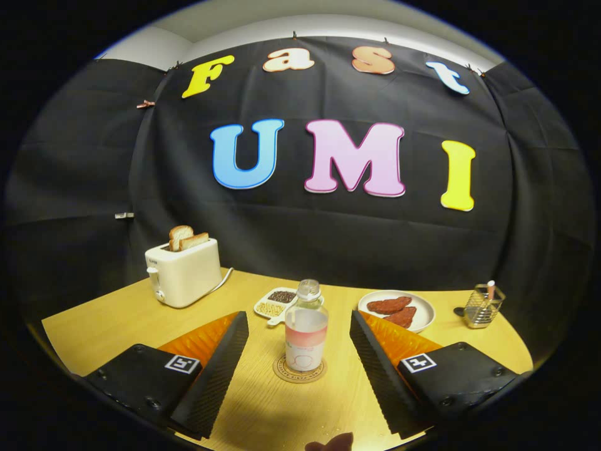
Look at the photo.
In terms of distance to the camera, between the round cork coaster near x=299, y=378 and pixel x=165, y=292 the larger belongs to pixel x=165, y=292.
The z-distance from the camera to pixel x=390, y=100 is 57.7 centimeters.
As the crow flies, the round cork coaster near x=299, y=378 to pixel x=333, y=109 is 86.0 centimeters.
